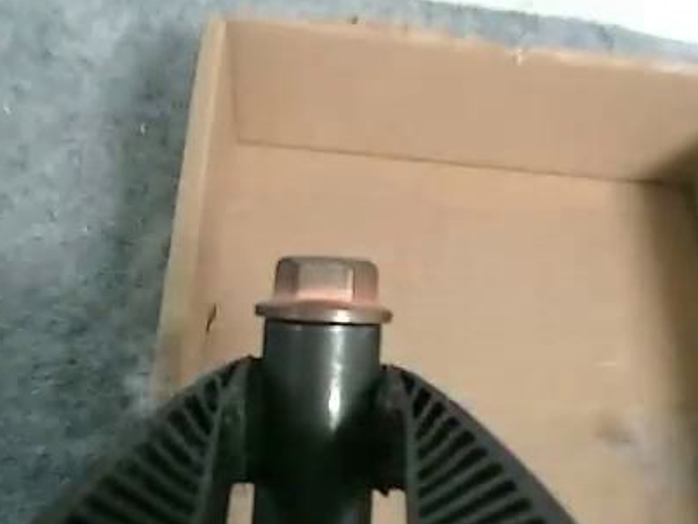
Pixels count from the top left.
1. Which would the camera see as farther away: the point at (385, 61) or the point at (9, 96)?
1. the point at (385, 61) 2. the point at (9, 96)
2
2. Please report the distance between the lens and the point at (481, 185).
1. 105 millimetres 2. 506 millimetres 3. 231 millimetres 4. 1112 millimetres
3
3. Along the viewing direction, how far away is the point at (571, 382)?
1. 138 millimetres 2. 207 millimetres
2
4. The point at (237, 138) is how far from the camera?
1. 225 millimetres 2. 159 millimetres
1
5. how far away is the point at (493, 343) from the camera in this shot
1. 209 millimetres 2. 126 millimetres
1
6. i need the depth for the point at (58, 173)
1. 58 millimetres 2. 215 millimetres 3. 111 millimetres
2
